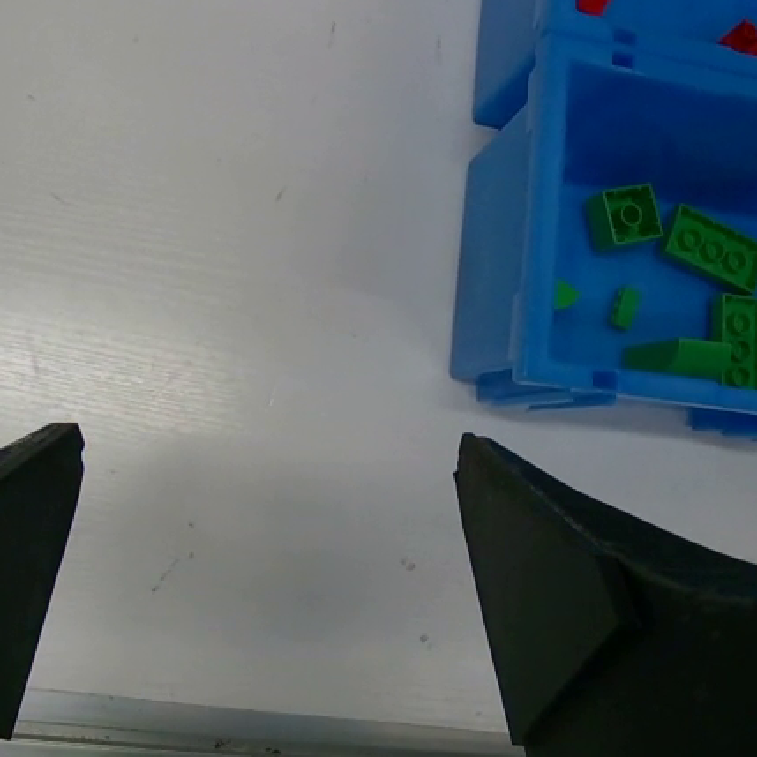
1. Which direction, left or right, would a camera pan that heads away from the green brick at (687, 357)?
left
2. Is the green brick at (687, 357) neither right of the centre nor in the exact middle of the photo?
no
